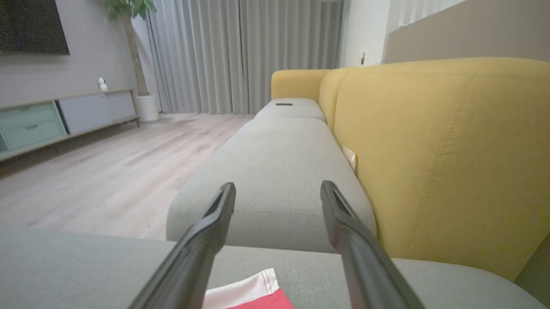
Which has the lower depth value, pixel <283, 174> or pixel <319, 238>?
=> pixel <319, 238>
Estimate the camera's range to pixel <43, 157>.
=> around 1.809 meters
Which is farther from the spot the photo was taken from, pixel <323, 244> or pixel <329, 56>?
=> pixel <329, 56>
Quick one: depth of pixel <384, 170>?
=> around 0.542 meters
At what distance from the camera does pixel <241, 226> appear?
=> around 0.524 meters
